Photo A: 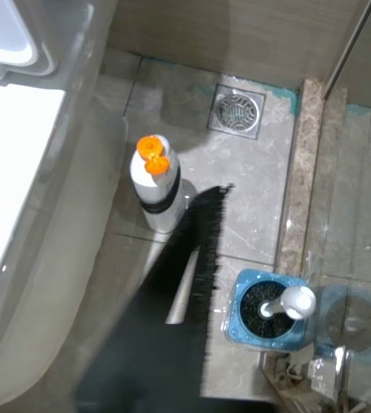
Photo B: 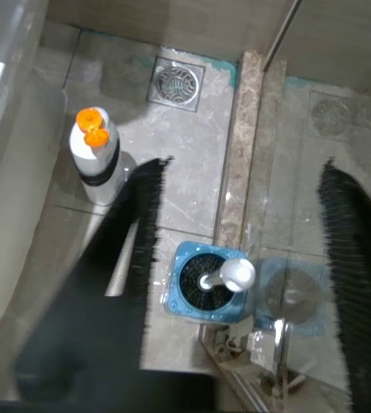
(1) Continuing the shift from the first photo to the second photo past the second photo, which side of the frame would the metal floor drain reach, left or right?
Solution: left
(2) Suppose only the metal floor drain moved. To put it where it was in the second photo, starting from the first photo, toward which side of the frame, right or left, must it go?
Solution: left
